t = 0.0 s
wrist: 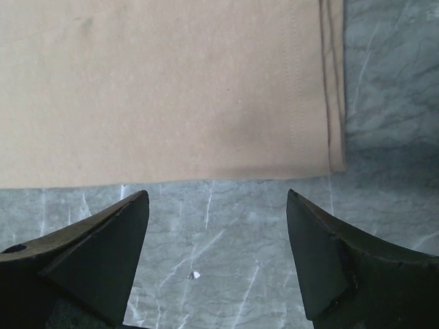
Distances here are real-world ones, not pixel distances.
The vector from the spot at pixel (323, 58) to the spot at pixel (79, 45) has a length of 170 mm.
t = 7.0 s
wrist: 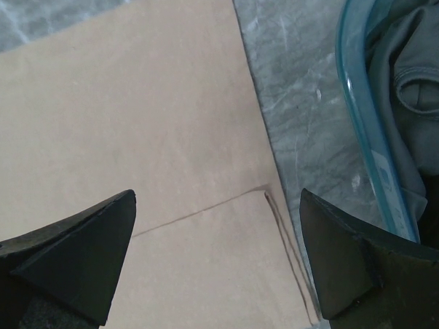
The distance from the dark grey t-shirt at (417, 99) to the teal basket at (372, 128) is 52 mm.
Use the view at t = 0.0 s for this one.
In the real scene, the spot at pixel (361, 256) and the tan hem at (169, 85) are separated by 167 mm, point to point.
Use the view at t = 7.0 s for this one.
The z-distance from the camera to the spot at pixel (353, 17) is 160 mm.
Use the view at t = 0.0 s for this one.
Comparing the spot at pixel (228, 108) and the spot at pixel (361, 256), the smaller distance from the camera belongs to the spot at pixel (361, 256).
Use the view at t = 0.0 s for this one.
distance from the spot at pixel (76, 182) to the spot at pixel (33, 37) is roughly 119 mm
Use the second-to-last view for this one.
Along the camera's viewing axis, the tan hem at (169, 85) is 198 mm out.
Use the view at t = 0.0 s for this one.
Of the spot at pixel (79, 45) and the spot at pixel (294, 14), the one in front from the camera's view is the spot at pixel (294, 14).
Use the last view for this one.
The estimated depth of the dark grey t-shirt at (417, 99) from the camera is 184 mm.
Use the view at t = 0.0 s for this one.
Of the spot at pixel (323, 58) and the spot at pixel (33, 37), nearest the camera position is the spot at pixel (323, 58).
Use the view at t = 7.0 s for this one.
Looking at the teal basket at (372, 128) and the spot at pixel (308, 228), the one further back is the teal basket at (372, 128).
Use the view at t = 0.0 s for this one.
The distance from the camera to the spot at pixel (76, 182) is 253 mm.
